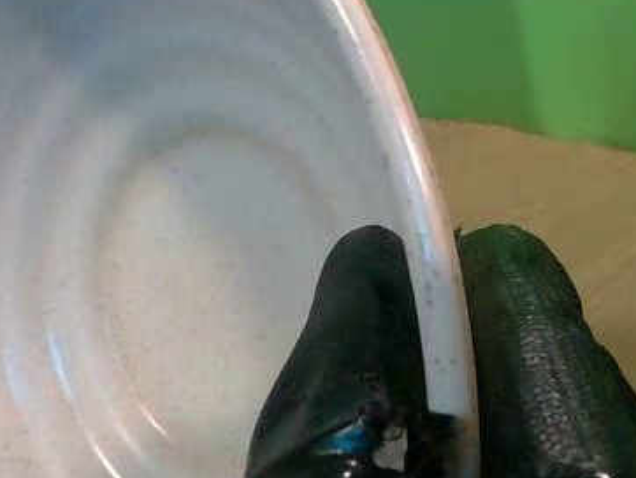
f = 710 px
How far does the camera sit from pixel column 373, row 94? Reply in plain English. The camera depth at pixel column 373, row 94 is 67 mm.
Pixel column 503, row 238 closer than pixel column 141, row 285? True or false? true
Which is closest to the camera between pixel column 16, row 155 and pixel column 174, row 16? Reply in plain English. Between pixel column 16, row 155 and pixel column 174, row 16, the lens is nearest to pixel column 174, row 16.
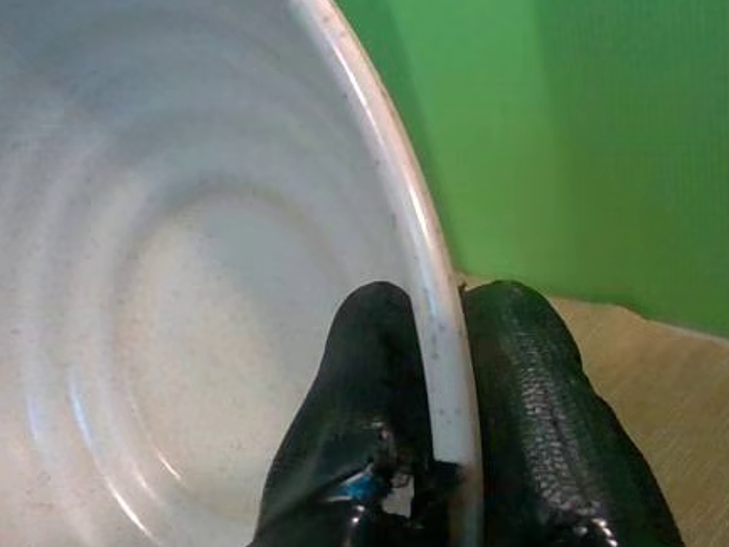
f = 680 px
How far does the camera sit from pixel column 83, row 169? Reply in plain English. The camera depth at pixel column 83, row 169 is 142 mm.
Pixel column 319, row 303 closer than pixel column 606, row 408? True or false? false
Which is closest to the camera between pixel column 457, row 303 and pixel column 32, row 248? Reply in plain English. Between pixel column 457, row 303 and pixel column 32, row 248, the lens is nearest to pixel column 457, row 303.
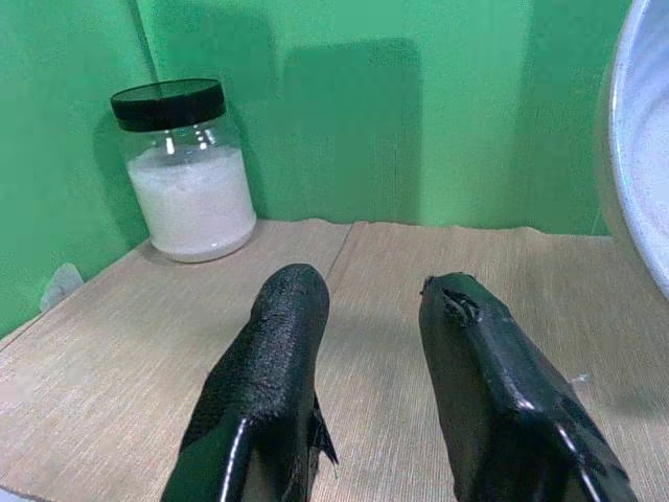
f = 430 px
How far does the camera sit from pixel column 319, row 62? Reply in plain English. The camera depth at pixel column 319, row 62 is 372 mm.
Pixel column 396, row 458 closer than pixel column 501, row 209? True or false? true
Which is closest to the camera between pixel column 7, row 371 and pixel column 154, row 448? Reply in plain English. Between pixel column 7, row 371 and pixel column 154, row 448, the lens is nearest to pixel column 154, row 448.
